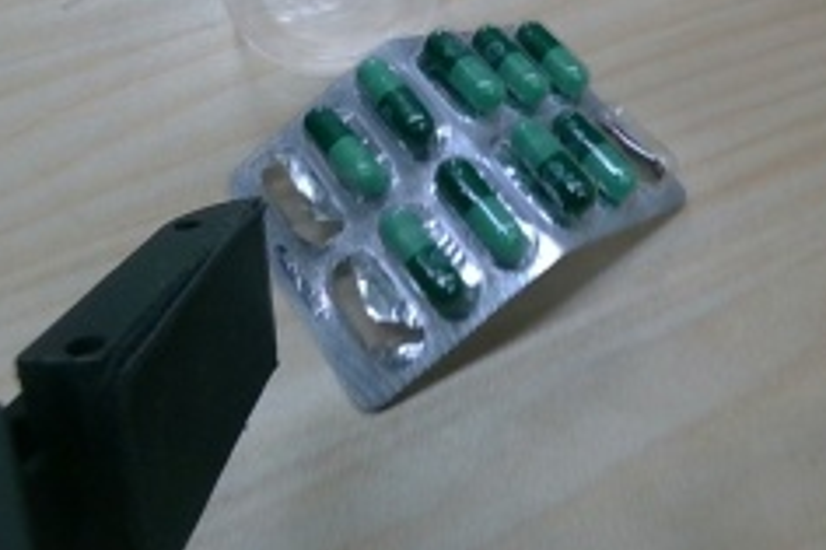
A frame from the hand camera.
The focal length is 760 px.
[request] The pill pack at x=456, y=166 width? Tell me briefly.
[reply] About 7.5 centimetres.
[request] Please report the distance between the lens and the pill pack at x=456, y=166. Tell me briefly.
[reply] It's 13.9 centimetres away.
